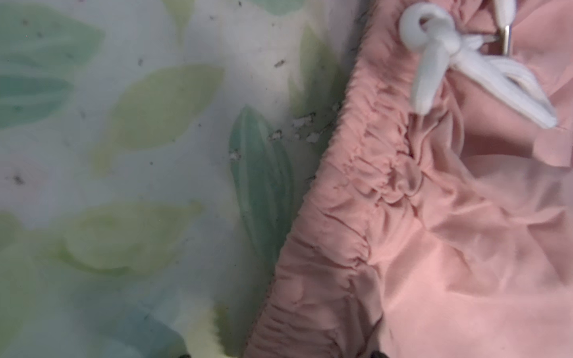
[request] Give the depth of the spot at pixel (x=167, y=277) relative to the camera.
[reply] 8.3 cm
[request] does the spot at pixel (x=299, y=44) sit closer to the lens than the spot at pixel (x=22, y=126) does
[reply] nope
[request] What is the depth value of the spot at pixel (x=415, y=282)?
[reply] 11.3 cm
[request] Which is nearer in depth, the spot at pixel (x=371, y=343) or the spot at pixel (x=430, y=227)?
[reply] the spot at pixel (x=371, y=343)
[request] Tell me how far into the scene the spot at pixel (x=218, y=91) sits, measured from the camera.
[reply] 8.6 cm
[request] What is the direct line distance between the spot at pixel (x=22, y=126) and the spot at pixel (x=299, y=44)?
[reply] 8.1 cm
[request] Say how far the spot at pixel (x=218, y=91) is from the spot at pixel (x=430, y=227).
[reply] 9.5 cm
